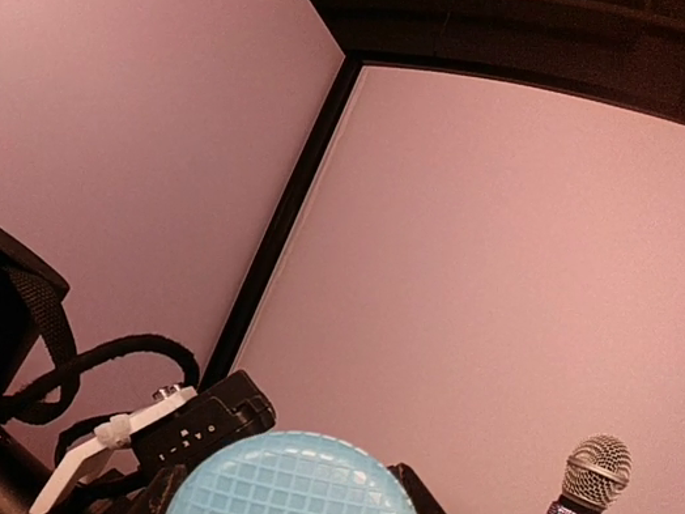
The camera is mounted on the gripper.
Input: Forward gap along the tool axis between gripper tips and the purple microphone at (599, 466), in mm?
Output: Along the tool axis, the purple microphone at (599, 466) sits beyond the tool tip by 80 millimetres.
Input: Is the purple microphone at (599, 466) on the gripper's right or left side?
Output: The purple microphone at (599, 466) lies to the gripper's right.
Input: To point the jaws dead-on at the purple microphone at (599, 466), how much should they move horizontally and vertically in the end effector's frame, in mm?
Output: Aligning the claw with the purple microphone at (599, 466) in the gripper's frame takes 205 millimetres right and 128 millimetres down.
